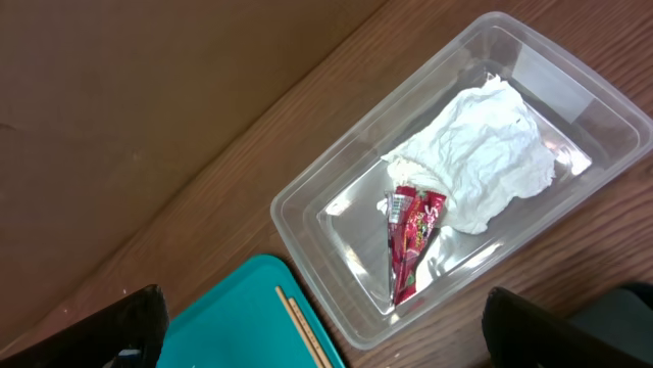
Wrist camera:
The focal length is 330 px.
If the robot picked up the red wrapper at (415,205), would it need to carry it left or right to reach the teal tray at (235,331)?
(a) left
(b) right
(a) left
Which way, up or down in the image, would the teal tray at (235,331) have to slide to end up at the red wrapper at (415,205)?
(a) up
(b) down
(a) up
